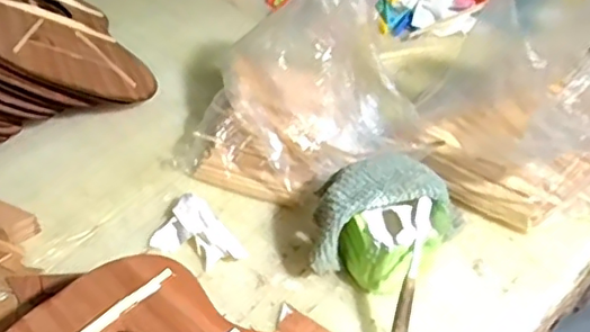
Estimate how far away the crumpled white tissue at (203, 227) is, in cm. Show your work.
Edge pixels: (171, 205), (247, 257)
Actual span ≈ 9.6 cm
Span in pixels = √((247 − 171)² + (257 − 205)²) = 92 px
Focal length ≈ 670 px
Depth = focal length × actual span / span in pixels = 670 × 9.6 / 92 = 69.9 cm
